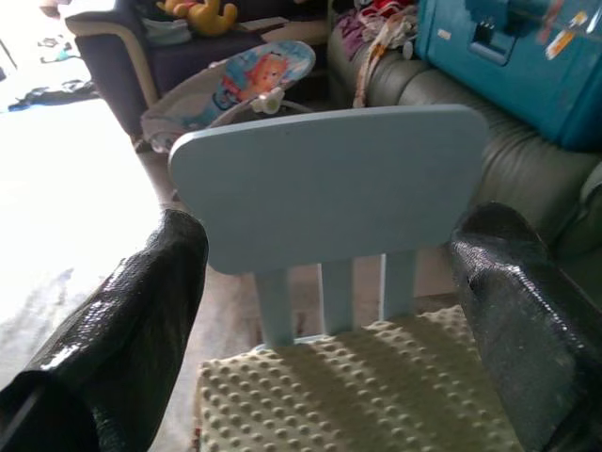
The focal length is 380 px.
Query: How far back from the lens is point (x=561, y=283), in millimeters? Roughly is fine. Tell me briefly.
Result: Point (x=561, y=283) has a depth from the camera of 69mm.
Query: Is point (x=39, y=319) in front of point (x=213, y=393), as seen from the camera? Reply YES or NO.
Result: NO
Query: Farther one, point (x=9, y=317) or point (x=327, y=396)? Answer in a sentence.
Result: Comparing point (x=327, y=396) and point (x=9, y=317), the more distant object is point (x=9, y=317).
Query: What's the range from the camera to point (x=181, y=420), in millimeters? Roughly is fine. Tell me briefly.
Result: In camera coordinates, point (x=181, y=420) has a depth of 805mm.
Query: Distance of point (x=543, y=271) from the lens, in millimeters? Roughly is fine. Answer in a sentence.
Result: The distance between the camera and point (x=543, y=271) comes out to 72mm.
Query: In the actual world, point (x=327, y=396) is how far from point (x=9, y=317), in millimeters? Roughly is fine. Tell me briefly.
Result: As the crow flies, point (x=327, y=396) to point (x=9, y=317) is 946mm.
